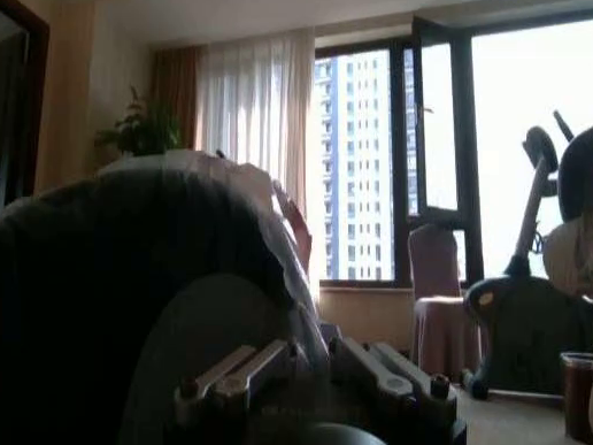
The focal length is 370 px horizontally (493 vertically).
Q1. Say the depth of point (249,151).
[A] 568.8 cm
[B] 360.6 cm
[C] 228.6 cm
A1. [B]

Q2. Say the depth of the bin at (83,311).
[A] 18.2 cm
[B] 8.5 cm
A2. [A]

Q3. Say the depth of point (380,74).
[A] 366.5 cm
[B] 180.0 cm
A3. [A]

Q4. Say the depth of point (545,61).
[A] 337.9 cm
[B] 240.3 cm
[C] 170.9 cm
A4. [A]

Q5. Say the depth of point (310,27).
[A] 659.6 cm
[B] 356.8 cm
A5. [B]

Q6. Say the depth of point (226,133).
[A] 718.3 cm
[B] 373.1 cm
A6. [B]

